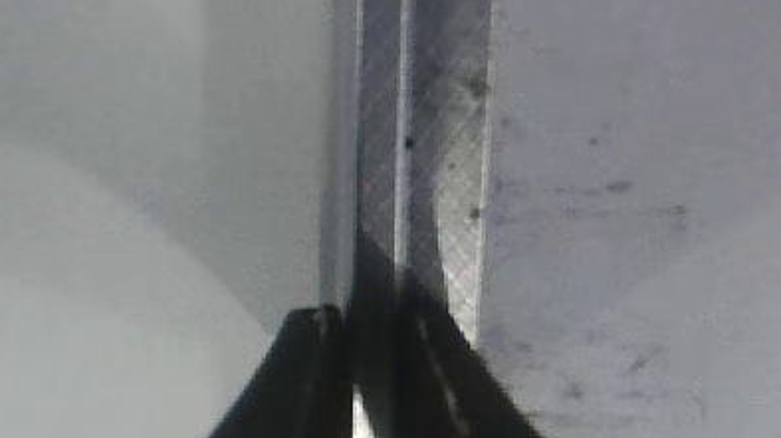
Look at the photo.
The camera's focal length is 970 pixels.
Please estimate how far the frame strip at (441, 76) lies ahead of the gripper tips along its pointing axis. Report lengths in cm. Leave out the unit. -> 0.9
